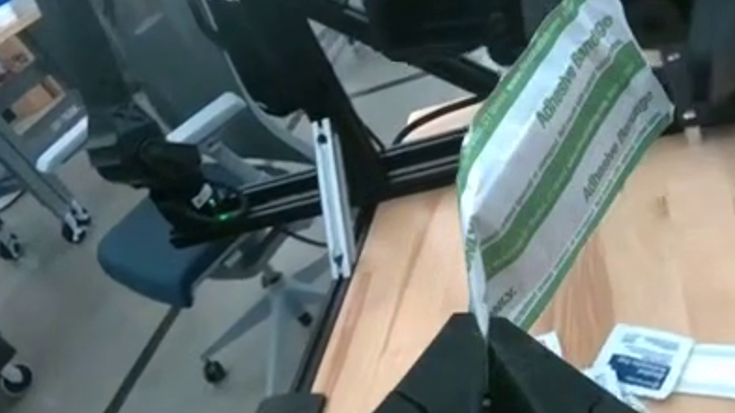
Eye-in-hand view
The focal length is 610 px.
Question: Let me know the depth of the spot at pixel (103, 200).
A: 356 cm
B: 773 cm
Answer: A

Question: Figure out the depth difference between the spot at pixel (79, 271) and the closer spot at pixel (184, 189)
A: 230 cm
B: 459 cm
Answer: A

Question: What is the distance between the camera and the spot at pixel (374, 264)?
A: 56 cm
B: 30 cm
Answer: A

Question: Which is nearer in depth, the spot at pixel (341, 305) or the spot at pixel (653, 363)?
A: the spot at pixel (653, 363)
B: the spot at pixel (341, 305)
Answer: A

Question: What's the as-the-crow-flies distance from the spot at pixel (79, 271) to the spot at pixel (653, 363)?
A: 530 cm
B: 308 cm
C: 909 cm
Answer: B

